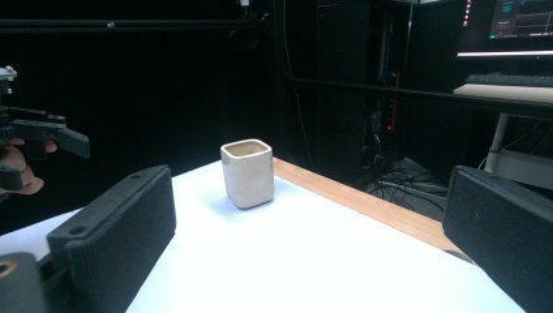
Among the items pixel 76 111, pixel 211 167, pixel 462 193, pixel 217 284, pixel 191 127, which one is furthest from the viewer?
pixel 191 127

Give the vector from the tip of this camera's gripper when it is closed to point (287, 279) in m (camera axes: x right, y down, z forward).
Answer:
(0.006, 0.158, 0.263)

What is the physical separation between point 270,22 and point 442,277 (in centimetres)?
141.2

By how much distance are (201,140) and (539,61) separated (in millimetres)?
1703

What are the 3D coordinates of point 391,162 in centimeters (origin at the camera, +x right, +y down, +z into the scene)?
(89.6, 4.7, 219.5)

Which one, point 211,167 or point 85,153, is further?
point 211,167

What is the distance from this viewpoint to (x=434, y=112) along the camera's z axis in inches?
71.93

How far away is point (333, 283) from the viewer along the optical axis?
36.6 cm

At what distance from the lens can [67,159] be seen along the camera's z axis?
107.2 cm

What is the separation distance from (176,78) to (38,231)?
3.033 ft

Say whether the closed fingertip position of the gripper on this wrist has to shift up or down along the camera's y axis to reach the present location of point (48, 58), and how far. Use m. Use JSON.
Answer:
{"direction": "up", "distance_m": 0.345}

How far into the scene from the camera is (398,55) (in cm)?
195.8

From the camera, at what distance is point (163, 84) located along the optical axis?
1248 mm

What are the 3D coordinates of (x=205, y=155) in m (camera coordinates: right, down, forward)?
(-0.368, -0.002, 1.474)

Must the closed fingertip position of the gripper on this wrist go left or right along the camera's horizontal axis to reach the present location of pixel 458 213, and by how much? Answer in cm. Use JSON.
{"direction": "right", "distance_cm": 4.5}

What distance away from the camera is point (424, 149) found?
1957 millimetres

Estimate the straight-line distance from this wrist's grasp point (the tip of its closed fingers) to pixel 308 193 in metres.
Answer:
0.477

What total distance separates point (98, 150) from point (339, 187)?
99.8 centimetres

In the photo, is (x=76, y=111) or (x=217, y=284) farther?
(x=76, y=111)

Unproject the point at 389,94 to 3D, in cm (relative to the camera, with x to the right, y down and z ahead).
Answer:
(46.0, -25.2, 115.1)

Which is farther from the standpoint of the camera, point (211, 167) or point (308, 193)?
point (211, 167)

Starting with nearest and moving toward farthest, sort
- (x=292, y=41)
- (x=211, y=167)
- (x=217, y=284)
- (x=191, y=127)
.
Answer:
(x=217, y=284) → (x=211, y=167) → (x=191, y=127) → (x=292, y=41)

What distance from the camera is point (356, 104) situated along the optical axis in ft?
5.373

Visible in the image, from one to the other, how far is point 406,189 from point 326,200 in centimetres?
155.3

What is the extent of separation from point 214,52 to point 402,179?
1.527 meters

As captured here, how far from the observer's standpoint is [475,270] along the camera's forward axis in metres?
0.372

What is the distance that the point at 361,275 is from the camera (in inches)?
14.74
